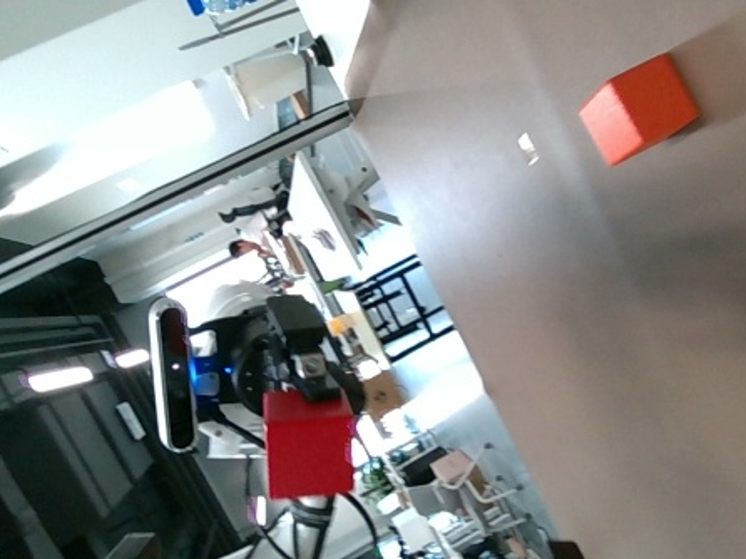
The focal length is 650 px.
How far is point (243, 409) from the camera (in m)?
0.482
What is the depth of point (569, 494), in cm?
117.1
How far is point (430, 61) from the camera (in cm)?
80.6
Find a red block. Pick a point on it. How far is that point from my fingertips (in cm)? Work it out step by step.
Where the fingertips would meet: at (358, 553), depth ~ 16.4 cm
Red block: at (643, 106), depth ~ 42.5 cm
Ahead = object depth - fingertip depth = 42.5 - 16.4 = 26.1 cm
Right of the fingertips ~ 17.0 cm
Down from the fingertips ~ -19.9 cm
Distance = sqrt(ahead**2 + right**2 + down**2) = sqrt(26.1**2 + 17.0**2 + (-19.9)**2) = 37.0 cm
